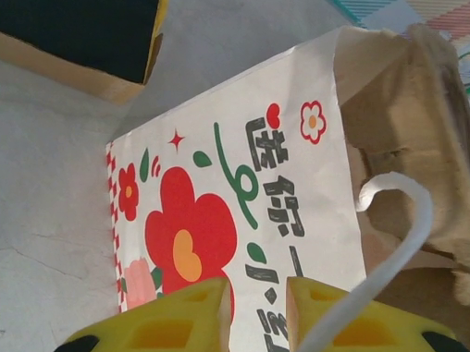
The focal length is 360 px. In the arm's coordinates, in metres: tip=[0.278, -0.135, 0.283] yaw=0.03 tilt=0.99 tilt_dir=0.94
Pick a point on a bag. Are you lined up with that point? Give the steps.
Bag: at (232, 187)
Where the gripper would land if it went straight down: (24, 269)
Offset right in the picture ~ 0.047 m
Offset up in the picture ~ 0.045 m
Picture right, in the arm's axes = (cos(yaw), sin(yaw)) = (cos(0.03), sin(0.03)) = (1.000, 0.030)
Picture up, in the arm's axes = (-sin(yaw), cos(yaw)) = (-0.030, 1.000)
Move = offset right * picture right + offset up * picture up = 0.047 * (1.000, 0.030) + 0.045 * (-0.030, 1.000) = (0.046, 0.046) m
Target = tip + move = (0.278, -0.135) + (0.046, 0.046) = (0.324, -0.089) m
Distance to move = sqrt(0.046**2 + 0.046**2) = 0.065 m
Lined up (within 0.02 m)? 0.065 >= 0.02, so no
